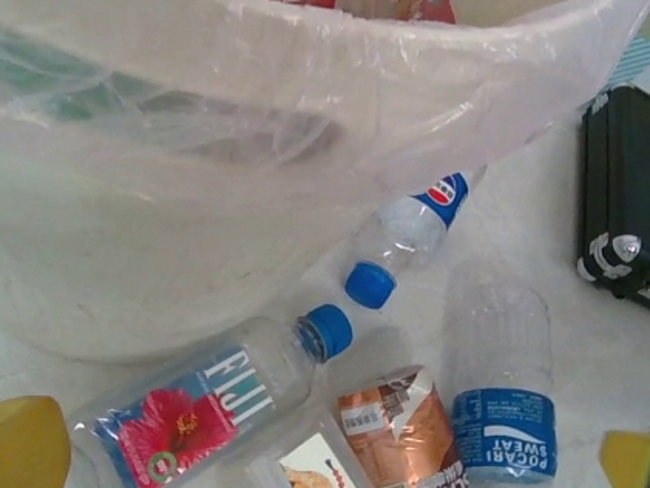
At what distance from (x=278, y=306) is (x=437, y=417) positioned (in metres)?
0.124

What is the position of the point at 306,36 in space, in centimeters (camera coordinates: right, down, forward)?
(-0.3, -3.5, 10.0)

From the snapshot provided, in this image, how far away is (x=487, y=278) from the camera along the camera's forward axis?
1.567 ft

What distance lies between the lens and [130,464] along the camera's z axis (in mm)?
291

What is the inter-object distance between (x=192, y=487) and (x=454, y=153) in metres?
0.260

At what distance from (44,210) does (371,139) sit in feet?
0.327

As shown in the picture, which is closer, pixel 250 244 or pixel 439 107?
pixel 439 107

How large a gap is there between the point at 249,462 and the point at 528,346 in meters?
0.207

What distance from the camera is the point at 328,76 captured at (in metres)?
0.109

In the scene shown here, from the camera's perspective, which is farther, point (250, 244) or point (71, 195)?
point (250, 244)

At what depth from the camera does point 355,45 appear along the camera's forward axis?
0.104 metres

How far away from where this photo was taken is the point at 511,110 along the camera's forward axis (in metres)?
0.148

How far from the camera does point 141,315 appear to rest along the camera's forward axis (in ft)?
0.864

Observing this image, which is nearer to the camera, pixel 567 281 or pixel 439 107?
pixel 439 107

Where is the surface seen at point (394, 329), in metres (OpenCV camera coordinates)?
(0.049, 0.059, 0.428)

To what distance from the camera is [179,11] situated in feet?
0.309

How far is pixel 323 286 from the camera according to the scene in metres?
0.421

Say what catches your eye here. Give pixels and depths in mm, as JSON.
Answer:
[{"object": "Pocari Sweat bottle", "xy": [501, 420], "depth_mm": 360}]
